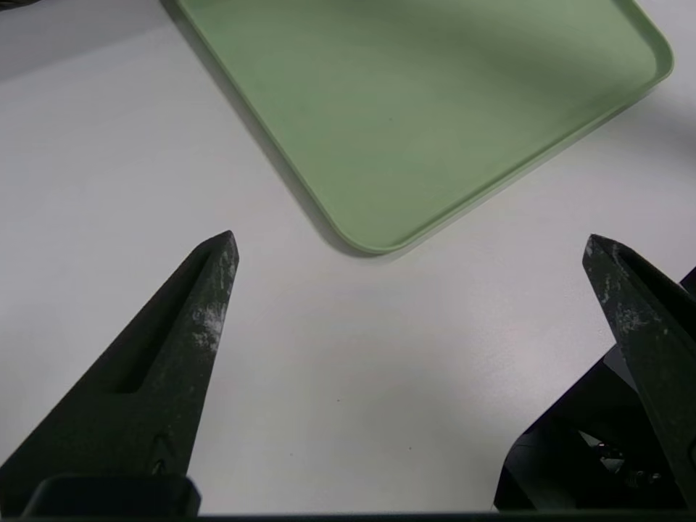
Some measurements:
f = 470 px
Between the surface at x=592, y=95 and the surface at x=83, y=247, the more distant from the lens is the surface at x=592, y=95.
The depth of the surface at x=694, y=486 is 79 mm.
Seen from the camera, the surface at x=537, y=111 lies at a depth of 374 mm.
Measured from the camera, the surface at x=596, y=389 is 386 mm away.
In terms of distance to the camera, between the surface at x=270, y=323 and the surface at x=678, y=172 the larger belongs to the surface at x=678, y=172.
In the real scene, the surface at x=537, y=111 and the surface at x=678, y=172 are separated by 141 mm, point to point.
